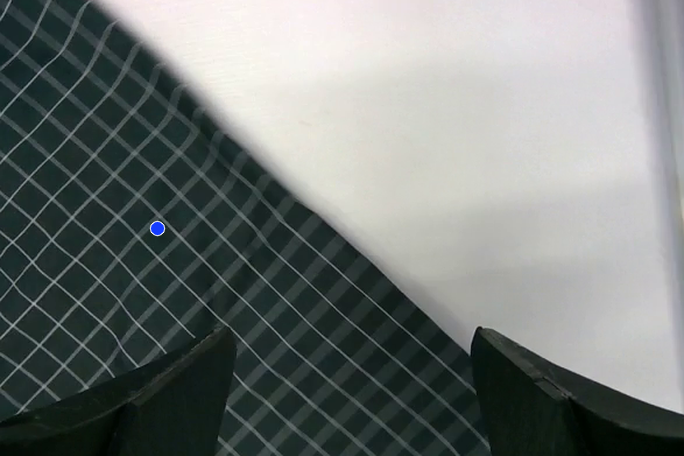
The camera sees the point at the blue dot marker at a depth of 9 in.
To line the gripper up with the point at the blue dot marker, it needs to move 4 in left.
